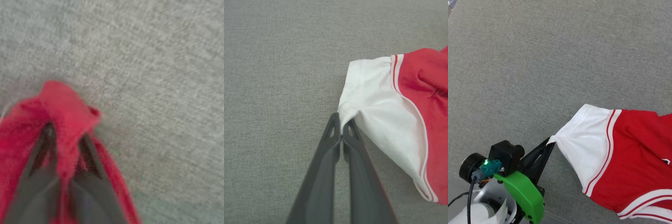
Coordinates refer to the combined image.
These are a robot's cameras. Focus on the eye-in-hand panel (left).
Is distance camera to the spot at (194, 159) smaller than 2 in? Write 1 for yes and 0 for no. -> 0
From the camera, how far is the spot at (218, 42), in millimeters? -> 88
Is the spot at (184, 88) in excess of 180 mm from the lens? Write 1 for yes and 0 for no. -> 0
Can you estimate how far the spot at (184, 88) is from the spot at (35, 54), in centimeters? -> 4.2
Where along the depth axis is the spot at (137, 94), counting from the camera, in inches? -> 3.4
